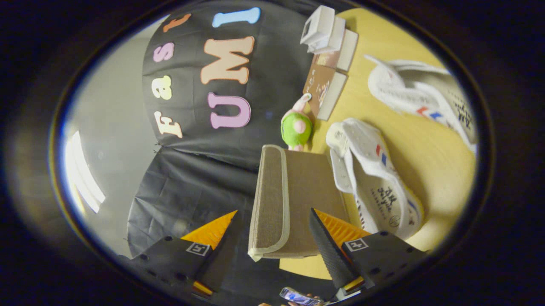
farther from camera: the brown fabric storage box @ column 311, row 187 than pixel column 286, row 237? (yes/no) Answer: yes
For pixel column 286, row 63 and the white shoe @ column 374, row 178, how much farther from the camera is the first? Reply in plain English. Answer: Compared with the white shoe @ column 374, row 178, pixel column 286, row 63 is farther from the lens by 48.3 centimeters.
Please report the distance between the lens and pixel column 262, row 175. Reply in plain English. Answer: From the viewpoint of this photo, pixel column 262, row 175 is 24.9 centimeters away.
